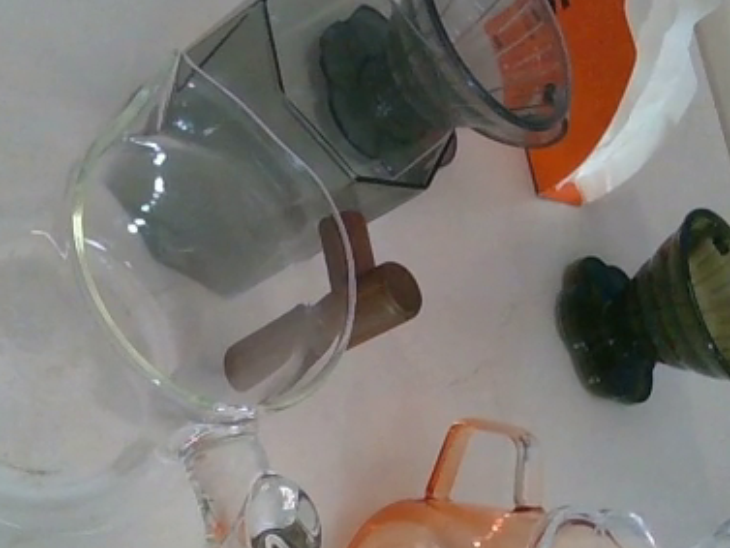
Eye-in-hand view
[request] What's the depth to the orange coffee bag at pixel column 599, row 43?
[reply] 45.7 cm, roughly.
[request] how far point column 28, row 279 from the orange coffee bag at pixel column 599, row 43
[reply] About 34.9 cm.
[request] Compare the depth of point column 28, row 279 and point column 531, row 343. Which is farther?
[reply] Probably point column 531, row 343.
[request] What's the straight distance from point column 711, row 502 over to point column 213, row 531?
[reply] Estimated: 46.8 cm.
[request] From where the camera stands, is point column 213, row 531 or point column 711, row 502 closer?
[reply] Point column 213, row 531 is nearer.
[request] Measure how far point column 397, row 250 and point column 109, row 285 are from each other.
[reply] Around 16.0 cm, point to point.
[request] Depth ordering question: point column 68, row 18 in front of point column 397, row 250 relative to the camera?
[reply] Yes
